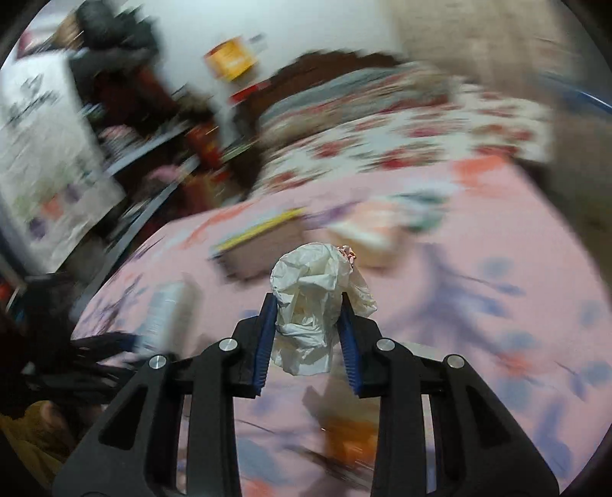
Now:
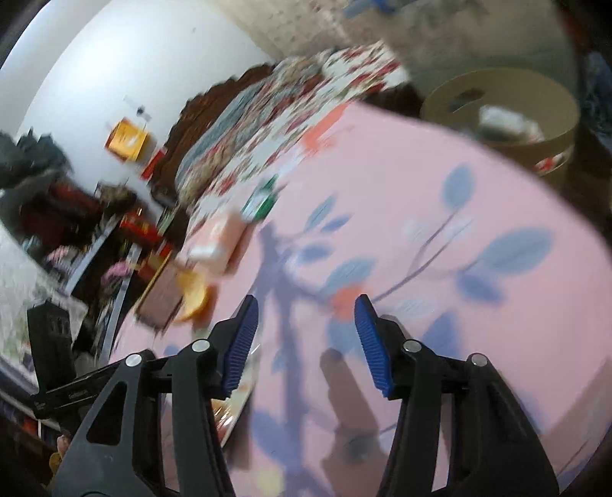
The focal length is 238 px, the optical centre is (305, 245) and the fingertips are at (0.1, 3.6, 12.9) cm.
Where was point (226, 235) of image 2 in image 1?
[397, 234]
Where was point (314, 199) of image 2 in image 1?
[490, 251]
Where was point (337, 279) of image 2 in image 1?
[513, 342]
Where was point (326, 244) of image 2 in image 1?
[503, 305]
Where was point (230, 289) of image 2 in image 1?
[381, 291]
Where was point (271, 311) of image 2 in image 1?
[442, 342]
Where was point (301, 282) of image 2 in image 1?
[478, 328]
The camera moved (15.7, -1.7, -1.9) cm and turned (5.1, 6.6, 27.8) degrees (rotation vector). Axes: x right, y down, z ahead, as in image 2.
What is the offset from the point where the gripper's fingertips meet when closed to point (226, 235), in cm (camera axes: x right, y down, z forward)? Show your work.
Same point in image 1: (397, 234)
Lens distortion: small
Corrected for the turn = (397, 234) rotated by (-5.1, -6.6, -27.8) degrees = (357, 221)
Parallax in x = 357 - 226 = 131 px
Pixels from centre = 357 - 305 = 52 px
Depth = (focal length * move right - pixels from centre * move ahead) / parallax = (238 * 15.7 - 52 * (-1.9)) / 131 = (3736.6 - (-98.8)) / 131 = 3835.4 / 131 = 29.3 cm
Right of the camera ≈ -10.1 cm
Down from the camera ≈ -1.3 cm
Offset = (right, down, depth) - fingertips = (-10.1, -1.3, 29.3) - (0.1, 3.6, 12.9) = (-10.2, -4.9, 16.4) cm
Would closing now pinch that exact spot? no
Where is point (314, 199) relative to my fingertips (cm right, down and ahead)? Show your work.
Same point in image 1: (490, 251)
Lens distortion: too large to triangulate
Depth by eye ≈ 25.7 cm
Right of the camera = (x - centre x) * depth / focal length = (314 - 305) * 25.7 / 238 = 1.0 cm
Down from the camera = (y - centre y) * depth / focal length = (199 - 245) * 25.7 / 238 = -5.0 cm
Offset = (right, down, depth) - fingertips = (1.0, -5.0, 25.7) - (0.1, 3.6, 12.9) = (0.9, -8.6, 12.8) cm
Would closing now pinch that exact spot? no
